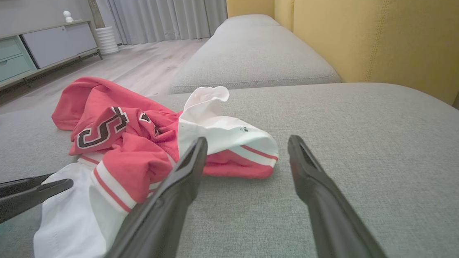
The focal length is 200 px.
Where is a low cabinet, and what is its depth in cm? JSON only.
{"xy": [31, 48], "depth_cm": 178.9}
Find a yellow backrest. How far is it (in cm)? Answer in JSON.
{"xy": [392, 23], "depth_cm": 47.9}
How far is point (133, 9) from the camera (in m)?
3.414
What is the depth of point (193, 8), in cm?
339.3
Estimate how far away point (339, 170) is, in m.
0.220
